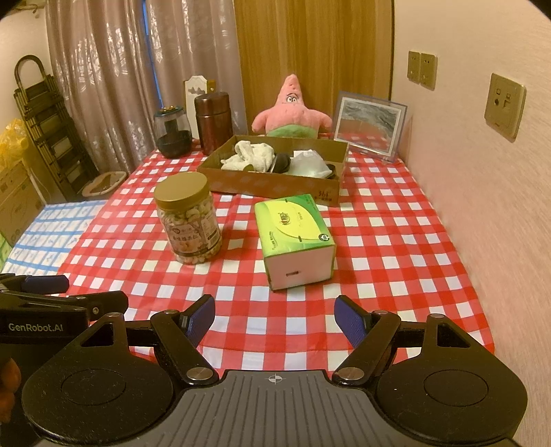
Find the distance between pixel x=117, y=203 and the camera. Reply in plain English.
60.9 centimeters or so.

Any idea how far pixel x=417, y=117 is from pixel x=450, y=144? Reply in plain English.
Just about 18.9 centimeters.

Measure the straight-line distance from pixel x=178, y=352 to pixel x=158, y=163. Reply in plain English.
Estimated: 83.4 centimeters.

